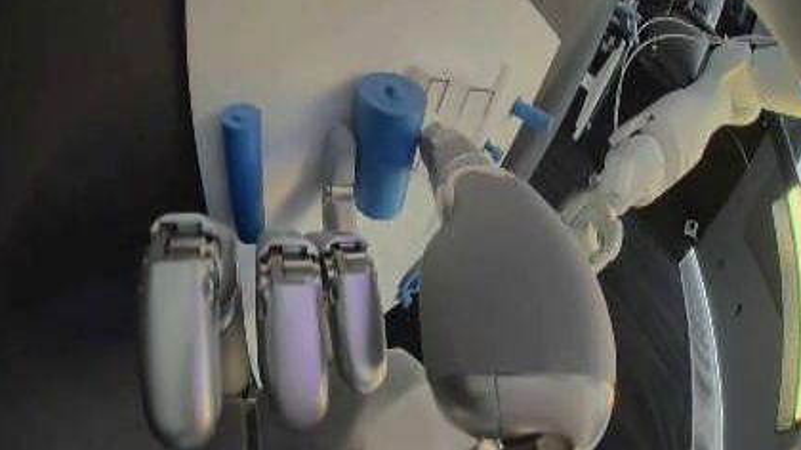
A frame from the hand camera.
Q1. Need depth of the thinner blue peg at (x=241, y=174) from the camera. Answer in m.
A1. It's about 0.085 m away.

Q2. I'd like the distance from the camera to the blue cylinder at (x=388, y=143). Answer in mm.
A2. Roughly 120 mm from the viewpoint.

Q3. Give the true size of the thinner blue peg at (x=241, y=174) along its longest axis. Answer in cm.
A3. My estimate is 4.8 cm.

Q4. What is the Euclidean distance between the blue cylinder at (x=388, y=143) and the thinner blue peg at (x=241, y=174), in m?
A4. Straight line: 0.066 m.

